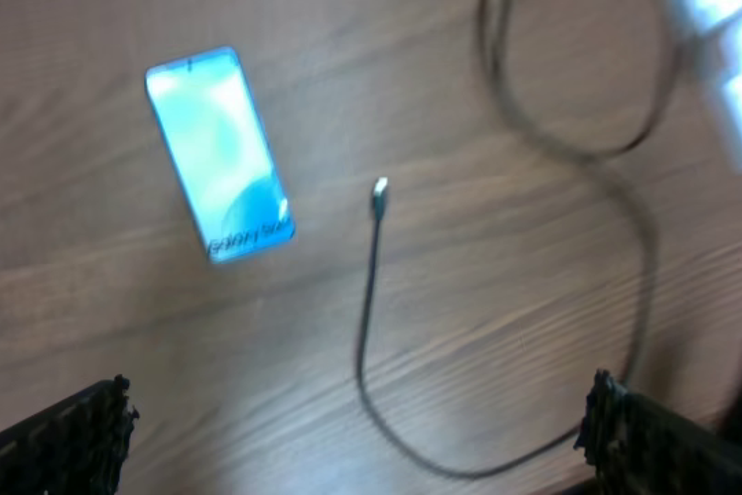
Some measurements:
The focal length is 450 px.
how far left-right is the phone seen at column 197, row 84 relative to the hand
A) right: 114 mm
B) left: 114 mm
=> B)
In the end effector frame, what up/down move lines me up with the phone seen at column 197, row 84?
A) down: 34 mm
B) up: 34 mm
=> B)
How far in front of the tool tip does the phone seen at column 197, row 84 sit along the gripper's pointing direction, ignoring sideways offset?
A) 298 mm
B) 191 mm
C) 465 mm
D) 725 mm
=> A)
